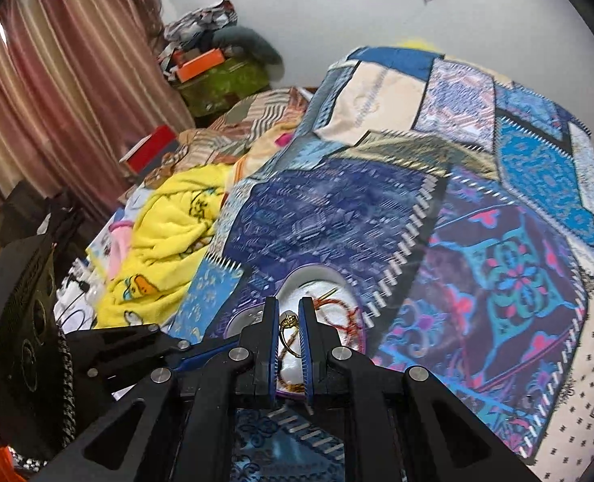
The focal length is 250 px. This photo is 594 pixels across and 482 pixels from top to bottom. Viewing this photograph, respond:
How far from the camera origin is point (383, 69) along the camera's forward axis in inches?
17.94

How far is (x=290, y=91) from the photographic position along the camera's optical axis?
0.854 metres

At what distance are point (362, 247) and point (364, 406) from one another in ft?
0.558

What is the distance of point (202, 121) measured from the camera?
1496 millimetres

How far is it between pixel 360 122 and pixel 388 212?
294 mm

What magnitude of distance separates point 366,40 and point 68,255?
83.60 inches

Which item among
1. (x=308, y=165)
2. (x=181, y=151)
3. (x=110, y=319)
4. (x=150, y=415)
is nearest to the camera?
(x=150, y=415)

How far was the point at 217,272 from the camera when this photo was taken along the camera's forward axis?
29.6 cm

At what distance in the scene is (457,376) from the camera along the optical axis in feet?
0.454

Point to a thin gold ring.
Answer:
(290, 332)

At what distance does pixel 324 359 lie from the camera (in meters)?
0.073

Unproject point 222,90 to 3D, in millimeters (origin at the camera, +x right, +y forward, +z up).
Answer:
(-422, 1214, 882)

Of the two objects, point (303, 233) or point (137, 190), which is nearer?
point (303, 233)

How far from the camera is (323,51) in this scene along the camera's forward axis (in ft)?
3.761

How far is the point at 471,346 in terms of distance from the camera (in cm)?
14.3

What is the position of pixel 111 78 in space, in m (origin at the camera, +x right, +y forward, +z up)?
(-1.201, 1.027, 1.092)

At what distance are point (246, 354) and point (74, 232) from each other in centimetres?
139.1

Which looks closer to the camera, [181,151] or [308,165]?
[308,165]
